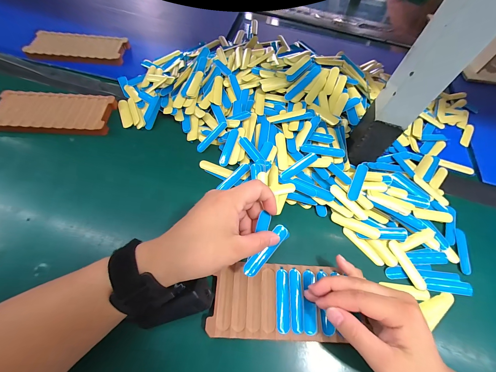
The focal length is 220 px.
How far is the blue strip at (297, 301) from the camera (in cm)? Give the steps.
Edges: (294, 268), (297, 334)
Physical size ≈ 7.1 cm
Size in the image = √((297 − 294)² + (334 − 268)²) = 66 px
Distance from the camera = focal length × physical size / size in the image = 220 × 7.1 / 66 = 23.7 cm
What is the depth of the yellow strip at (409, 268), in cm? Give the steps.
Edges: (390, 240), (424, 290)
Physical size ≈ 7.6 cm
Size in the image = √((424 − 390)² + (290 − 240)²) = 60 px
Distance from the camera = focal length × physical size / size in the image = 220 × 7.6 / 60 = 27.9 cm
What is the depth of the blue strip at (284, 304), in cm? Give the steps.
Edges: (282, 268), (283, 334)
Physical size ≈ 7.2 cm
Size in the image = √((283 − 282)² + (334 − 268)²) = 66 px
Distance from the camera = focal length × physical size / size in the image = 220 × 7.2 / 66 = 24.0 cm
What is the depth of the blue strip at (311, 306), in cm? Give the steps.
Edges: (308, 269), (310, 335)
Physical size ≈ 7.2 cm
Size in the image = √((310 − 308)² + (335 − 269)²) = 66 px
Distance from the camera = focal length × physical size / size in the image = 220 × 7.2 / 66 = 24.0 cm
